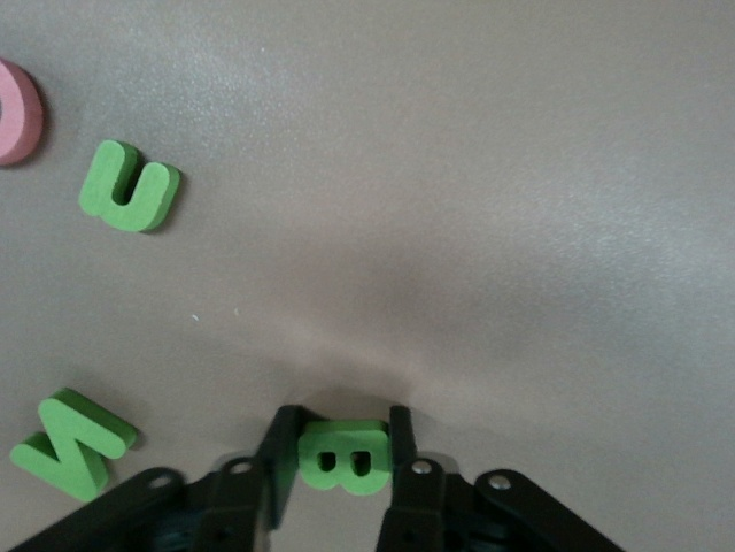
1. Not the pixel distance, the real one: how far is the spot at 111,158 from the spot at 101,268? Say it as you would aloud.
Thirty-seven millimetres
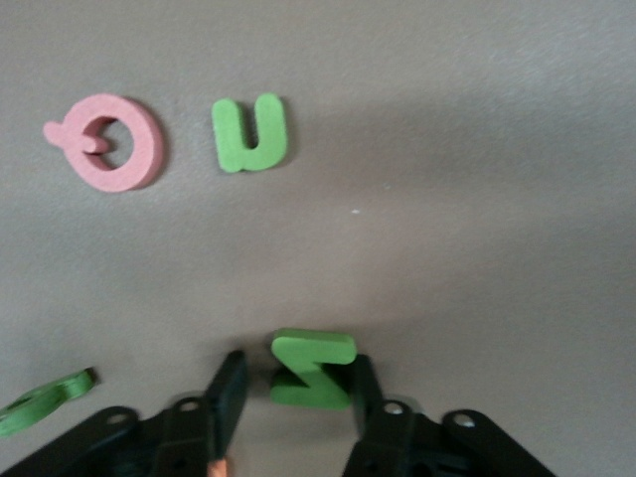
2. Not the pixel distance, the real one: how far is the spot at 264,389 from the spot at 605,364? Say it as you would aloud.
One hundred thirty-five millimetres
